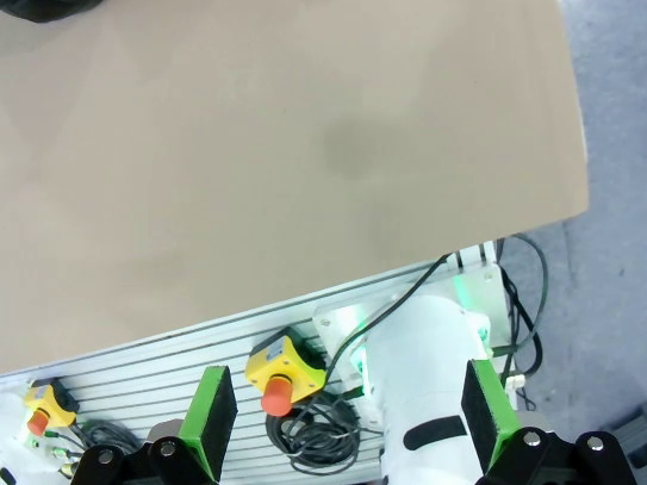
further back: the spot at (521, 119) or the spot at (172, 297): the spot at (172, 297)
closer: the spot at (0, 132) or the spot at (591, 63): the spot at (0, 132)
viewer distance to the spot at (402, 263): 352 mm
depth reading for the spot at (411, 456): 345 mm
estimated depth of the spot at (302, 392): 537 mm
